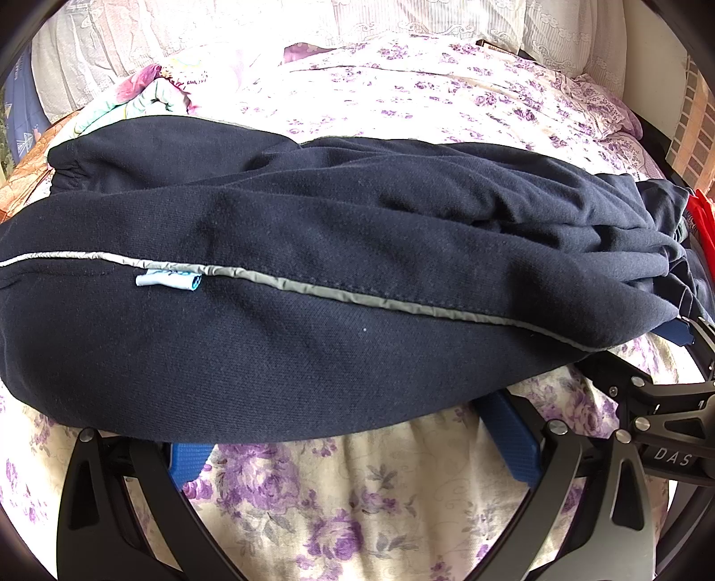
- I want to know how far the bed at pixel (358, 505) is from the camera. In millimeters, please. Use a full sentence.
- Seen from the camera, the bed at pixel (358, 505) lies at a depth of 81 millimetres.
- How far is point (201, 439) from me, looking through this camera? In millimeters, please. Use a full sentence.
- The camera sees point (201, 439) at a depth of 62 millimetres.
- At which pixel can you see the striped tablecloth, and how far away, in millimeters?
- I don't see any striped tablecloth in this image.
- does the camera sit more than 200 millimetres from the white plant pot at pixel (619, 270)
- The camera can't see the white plant pot from here.
